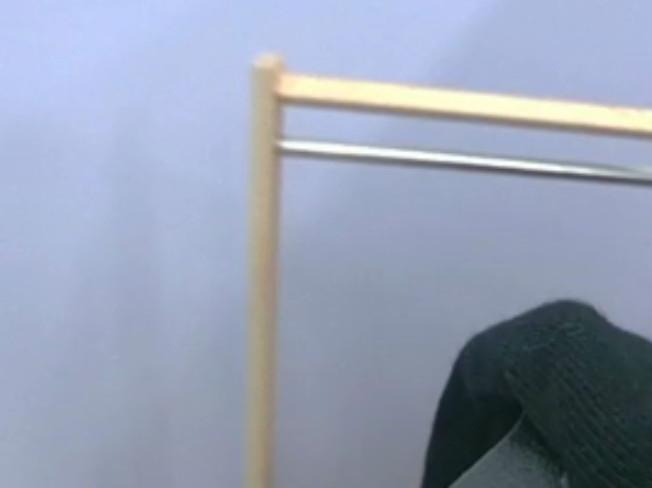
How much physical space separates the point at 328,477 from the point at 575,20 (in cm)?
41.7

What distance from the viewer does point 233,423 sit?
828 millimetres

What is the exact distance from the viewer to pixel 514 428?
4.33 inches

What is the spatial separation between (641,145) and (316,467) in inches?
15.73

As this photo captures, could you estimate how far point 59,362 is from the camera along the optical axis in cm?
74.7

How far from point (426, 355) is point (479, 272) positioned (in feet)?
0.266

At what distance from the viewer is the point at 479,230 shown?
844mm

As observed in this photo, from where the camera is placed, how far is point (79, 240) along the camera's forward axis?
0.718 meters

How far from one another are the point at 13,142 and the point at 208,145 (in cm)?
11.4

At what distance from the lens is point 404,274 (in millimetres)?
832

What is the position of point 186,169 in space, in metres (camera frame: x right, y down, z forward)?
(-0.084, -0.048, 0.726)

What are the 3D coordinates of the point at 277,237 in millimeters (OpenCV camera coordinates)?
(-23, -3, 608)

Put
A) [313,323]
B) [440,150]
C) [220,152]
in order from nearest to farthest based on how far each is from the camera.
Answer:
1. [440,150]
2. [220,152]
3. [313,323]

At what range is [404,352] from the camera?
86.6 centimetres

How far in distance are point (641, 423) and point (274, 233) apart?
0.516m

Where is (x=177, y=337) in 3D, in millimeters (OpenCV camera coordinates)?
(-96, 65, 779)

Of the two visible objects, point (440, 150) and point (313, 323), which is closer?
point (440, 150)

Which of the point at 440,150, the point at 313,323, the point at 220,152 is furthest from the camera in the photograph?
the point at 313,323

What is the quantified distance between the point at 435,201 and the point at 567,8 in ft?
0.591

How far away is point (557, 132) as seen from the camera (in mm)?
618

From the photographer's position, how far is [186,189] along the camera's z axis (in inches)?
28.85
